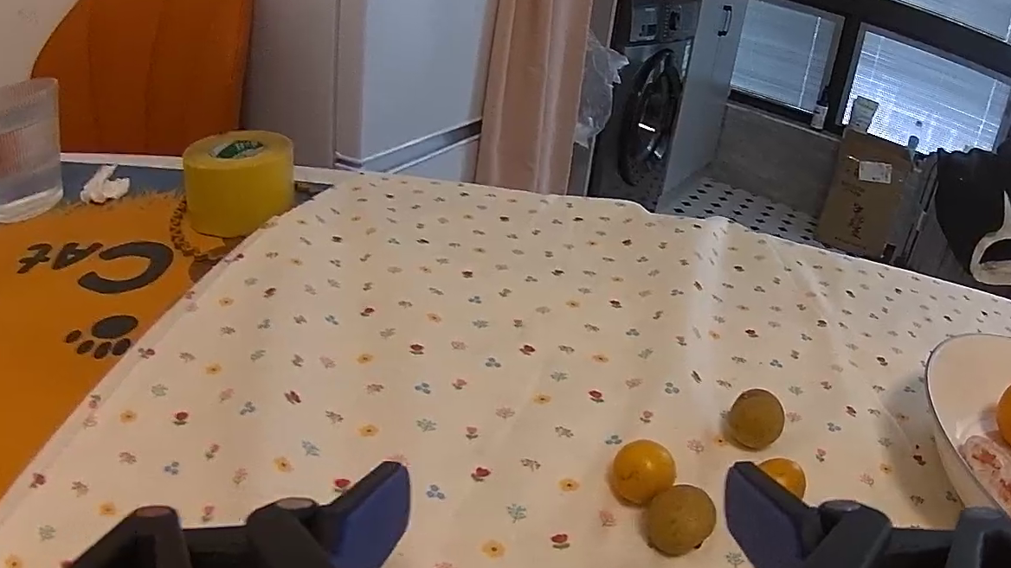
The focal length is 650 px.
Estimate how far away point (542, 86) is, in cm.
115.1
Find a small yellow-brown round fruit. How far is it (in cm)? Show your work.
Pixel: (642, 469)
Endpoints: (612, 488), (669, 452)
Size in pixels = sqrt((669 - 612)**2 + (488 - 452)**2) = 67 px
Real size ~ 2.6 cm
Distance from the camera = focal length * real size / size in pixels = 650 * 2.6 / 67 = 25.2 cm
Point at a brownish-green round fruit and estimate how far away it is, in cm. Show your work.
Pixel: (757, 415)
Endpoints: (739, 444), (773, 394)
Size in pixels = sqrt((773 - 739)**2 + (444 - 394)**2) = 60 px
Real size ~ 2.7 cm
Distance from the camera = focal length * real size / size in pixels = 650 * 2.7 / 60 = 29.3 cm
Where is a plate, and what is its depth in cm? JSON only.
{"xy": [969, 372], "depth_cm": 32.0}
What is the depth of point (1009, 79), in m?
2.044
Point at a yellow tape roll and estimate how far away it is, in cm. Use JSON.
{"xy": [238, 177], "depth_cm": 36.5}
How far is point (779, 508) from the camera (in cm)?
11.2
